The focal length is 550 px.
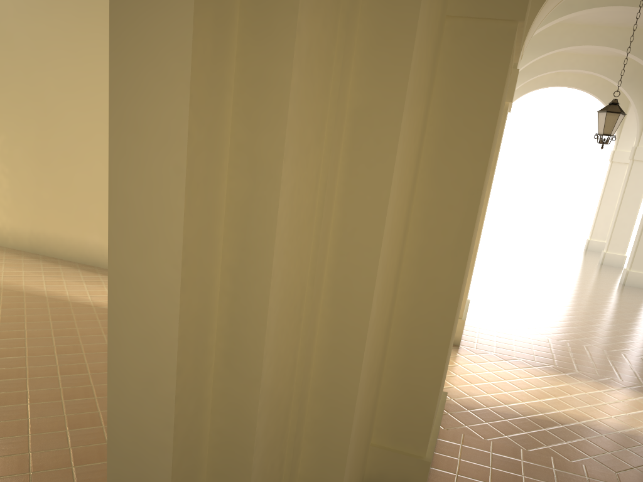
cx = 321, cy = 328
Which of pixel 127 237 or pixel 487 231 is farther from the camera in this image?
pixel 487 231

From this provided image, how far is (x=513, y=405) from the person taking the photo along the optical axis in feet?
22.0

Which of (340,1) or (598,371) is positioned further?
(598,371)

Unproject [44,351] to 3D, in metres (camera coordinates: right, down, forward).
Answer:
(-3.25, 0.26, 6.46)

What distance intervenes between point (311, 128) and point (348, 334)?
1.22 m

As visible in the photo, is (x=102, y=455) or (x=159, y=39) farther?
(x=102, y=455)

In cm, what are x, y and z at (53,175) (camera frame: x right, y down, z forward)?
(-493, -282, 1012)

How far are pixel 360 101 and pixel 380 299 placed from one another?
1.17 metres

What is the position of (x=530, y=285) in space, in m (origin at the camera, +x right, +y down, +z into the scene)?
(5.32, -1.09, 14.01)

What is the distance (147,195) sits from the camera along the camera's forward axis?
2182 millimetres

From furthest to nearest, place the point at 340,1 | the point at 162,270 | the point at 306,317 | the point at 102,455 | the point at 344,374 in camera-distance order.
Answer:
the point at 102,455, the point at 344,374, the point at 306,317, the point at 340,1, the point at 162,270

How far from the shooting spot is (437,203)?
3882 millimetres

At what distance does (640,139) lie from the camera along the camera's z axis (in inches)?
715

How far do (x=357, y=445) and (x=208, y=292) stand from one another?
5.99 feet

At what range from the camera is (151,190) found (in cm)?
217

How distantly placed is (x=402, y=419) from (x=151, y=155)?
2974 mm

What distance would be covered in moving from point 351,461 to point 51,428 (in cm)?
287

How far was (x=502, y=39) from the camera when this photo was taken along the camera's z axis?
11.5 ft

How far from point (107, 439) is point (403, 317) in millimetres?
2357

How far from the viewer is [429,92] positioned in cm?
354

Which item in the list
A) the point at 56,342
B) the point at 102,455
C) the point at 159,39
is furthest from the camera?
the point at 56,342

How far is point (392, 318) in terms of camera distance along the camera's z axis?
4175mm

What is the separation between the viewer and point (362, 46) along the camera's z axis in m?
2.83
